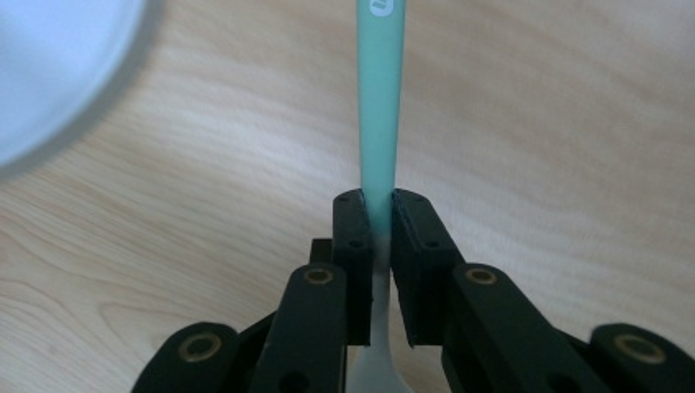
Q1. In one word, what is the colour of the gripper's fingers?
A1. Black

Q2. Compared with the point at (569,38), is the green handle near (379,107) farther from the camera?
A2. no

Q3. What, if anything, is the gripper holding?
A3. A utensil resembling a spoon

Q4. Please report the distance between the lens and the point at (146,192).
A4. It's 17.4 cm away.

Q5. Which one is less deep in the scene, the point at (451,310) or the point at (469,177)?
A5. The point at (451,310) is nearer the lens.

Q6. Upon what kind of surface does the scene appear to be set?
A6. The scene is set on a light-coloured surface with a visible wood grain.

